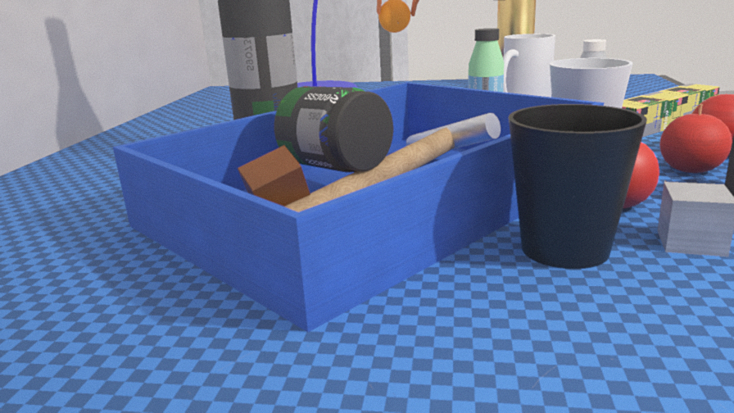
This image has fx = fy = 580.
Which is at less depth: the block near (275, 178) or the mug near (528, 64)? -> The block.
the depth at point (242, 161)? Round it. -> 0.59m.
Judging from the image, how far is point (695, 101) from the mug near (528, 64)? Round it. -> 0.22m.
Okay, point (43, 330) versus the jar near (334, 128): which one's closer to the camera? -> Point (43, 330).
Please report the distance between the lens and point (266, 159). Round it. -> 0.47m.
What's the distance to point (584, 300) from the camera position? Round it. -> 0.37m.
